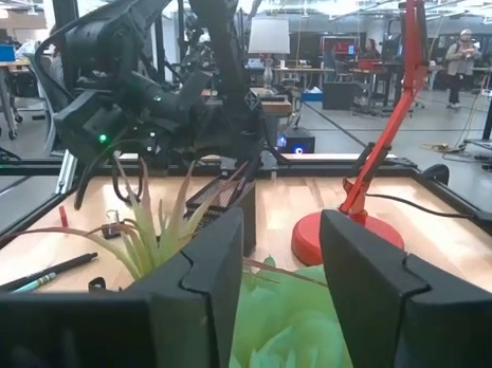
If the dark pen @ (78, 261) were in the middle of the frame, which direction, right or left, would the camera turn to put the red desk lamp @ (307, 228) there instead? Right.
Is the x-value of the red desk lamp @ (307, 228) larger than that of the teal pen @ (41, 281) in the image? Yes.
